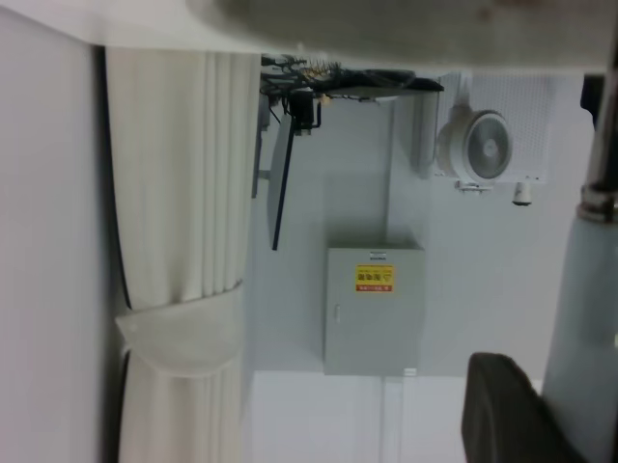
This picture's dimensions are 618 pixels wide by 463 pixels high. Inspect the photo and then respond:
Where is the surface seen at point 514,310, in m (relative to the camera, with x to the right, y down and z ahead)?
(1.231, 0.433, 3.462)

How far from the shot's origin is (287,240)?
356.8 cm

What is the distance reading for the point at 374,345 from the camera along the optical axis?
11.623ft

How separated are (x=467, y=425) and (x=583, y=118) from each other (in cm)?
354.8

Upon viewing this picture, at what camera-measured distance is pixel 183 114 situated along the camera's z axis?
28.67 inches

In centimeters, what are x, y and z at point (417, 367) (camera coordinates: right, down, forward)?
(68.7, 79.7, 356.0)

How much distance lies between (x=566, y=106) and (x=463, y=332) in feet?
4.58

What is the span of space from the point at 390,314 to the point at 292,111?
5.681 ft

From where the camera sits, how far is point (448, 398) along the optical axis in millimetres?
3545

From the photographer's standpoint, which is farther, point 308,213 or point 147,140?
point 308,213

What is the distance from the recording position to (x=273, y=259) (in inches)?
141.36

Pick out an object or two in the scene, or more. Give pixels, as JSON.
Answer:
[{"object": "spoon", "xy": [580, 318]}]

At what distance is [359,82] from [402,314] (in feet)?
6.76

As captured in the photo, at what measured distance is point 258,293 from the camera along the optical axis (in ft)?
11.88

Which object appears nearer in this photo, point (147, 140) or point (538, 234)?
point (147, 140)

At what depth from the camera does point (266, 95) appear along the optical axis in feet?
6.89

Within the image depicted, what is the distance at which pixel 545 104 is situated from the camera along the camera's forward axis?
3.01 meters
